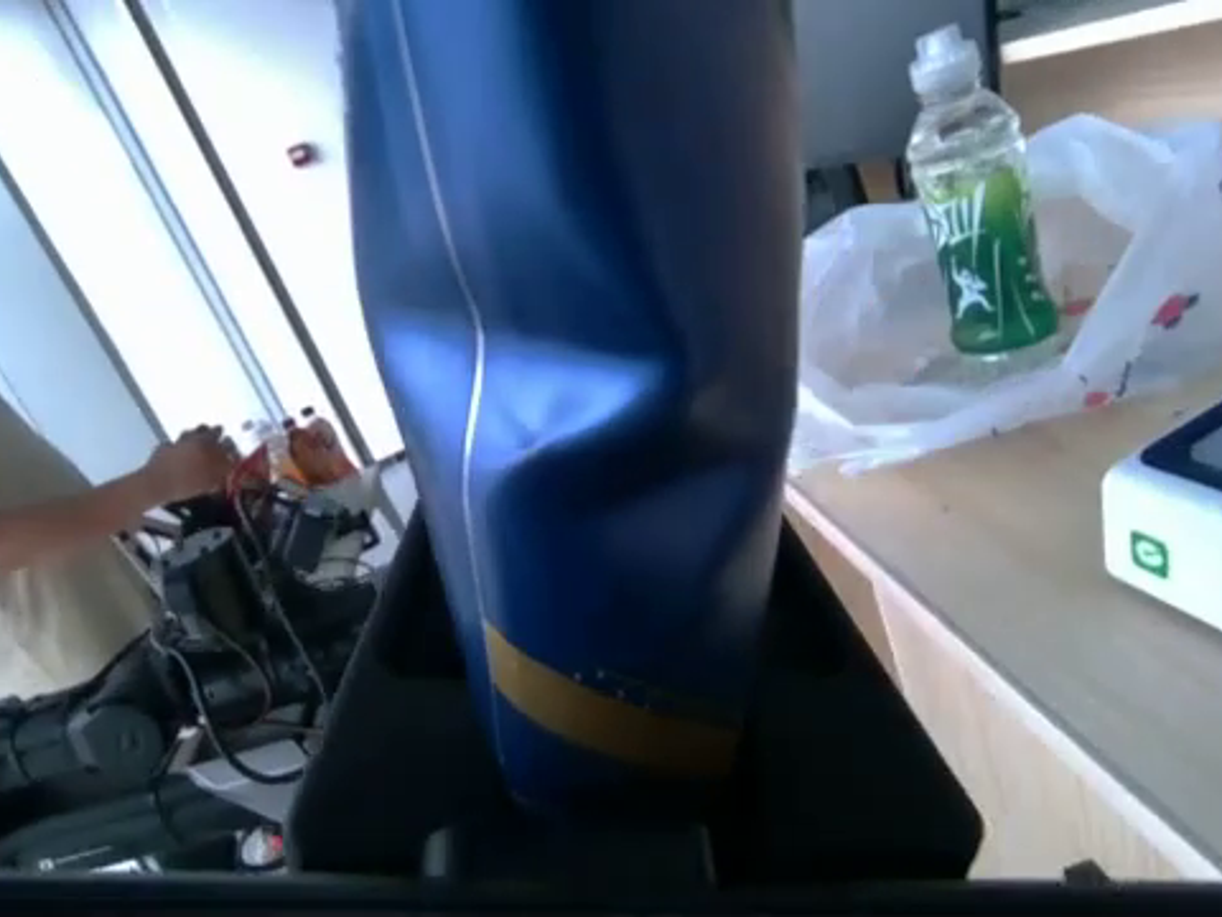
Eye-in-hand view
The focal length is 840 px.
How long is it, the green label at x=981, y=225?
Roughly 0.131 metres.
How far back from the lens is the white plastic shopping bag at x=1134, y=352?
The depth is 0.521 metres.
